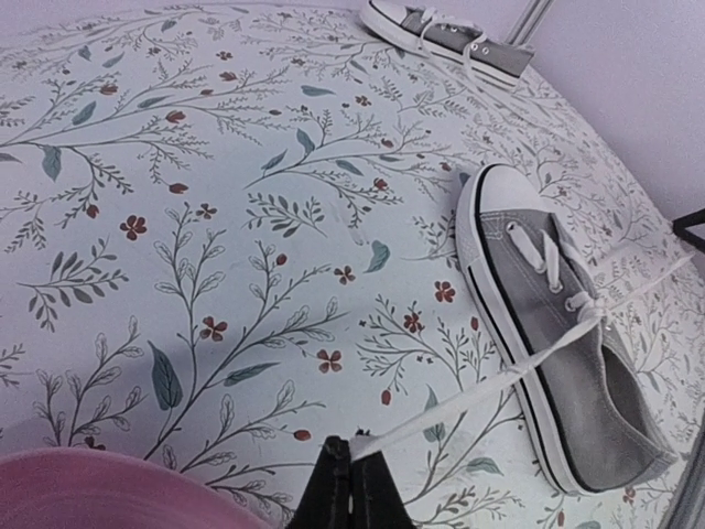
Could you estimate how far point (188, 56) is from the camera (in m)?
0.297

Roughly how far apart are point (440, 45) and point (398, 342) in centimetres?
40.2

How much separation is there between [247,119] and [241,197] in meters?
0.081

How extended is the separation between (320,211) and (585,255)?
0.883ft

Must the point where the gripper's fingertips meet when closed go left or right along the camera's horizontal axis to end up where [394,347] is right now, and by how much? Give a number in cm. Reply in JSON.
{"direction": "right", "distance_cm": 2.5}

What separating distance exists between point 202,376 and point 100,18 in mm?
413

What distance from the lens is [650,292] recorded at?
342mm

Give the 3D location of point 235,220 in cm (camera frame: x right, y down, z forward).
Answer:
(-6.9, -2.3, 21.9)

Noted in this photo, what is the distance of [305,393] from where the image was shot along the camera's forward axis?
178mm

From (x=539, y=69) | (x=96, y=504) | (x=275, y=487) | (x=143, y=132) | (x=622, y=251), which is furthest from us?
(x=539, y=69)

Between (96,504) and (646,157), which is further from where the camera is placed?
(646,157)

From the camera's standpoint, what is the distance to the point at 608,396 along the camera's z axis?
18.0cm

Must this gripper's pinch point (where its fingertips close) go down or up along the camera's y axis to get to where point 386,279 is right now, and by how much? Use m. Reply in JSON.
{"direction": "up", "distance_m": 0.039}

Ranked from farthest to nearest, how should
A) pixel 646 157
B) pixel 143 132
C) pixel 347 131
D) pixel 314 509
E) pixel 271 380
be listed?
pixel 646 157
pixel 347 131
pixel 143 132
pixel 271 380
pixel 314 509

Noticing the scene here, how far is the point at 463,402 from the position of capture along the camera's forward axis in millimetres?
198

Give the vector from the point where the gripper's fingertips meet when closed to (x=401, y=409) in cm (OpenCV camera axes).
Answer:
(2.8, 2.8, 9.5)

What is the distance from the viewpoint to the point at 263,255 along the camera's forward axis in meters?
0.213

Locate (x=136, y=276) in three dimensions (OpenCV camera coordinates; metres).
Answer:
(-0.115, 0.009, 0.180)

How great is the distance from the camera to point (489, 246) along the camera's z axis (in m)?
0.237

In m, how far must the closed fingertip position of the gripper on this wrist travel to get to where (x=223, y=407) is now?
0.092

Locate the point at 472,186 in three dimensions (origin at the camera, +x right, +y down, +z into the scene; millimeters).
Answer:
(90, -53, 264)

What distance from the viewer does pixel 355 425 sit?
6.95 inches

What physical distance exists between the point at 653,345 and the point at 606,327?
196 mm

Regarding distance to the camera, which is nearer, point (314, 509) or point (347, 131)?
point (314, 509)

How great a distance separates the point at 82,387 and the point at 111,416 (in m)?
0.021

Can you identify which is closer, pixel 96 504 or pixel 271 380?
pixel 96 504

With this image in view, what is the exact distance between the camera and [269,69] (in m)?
0.318
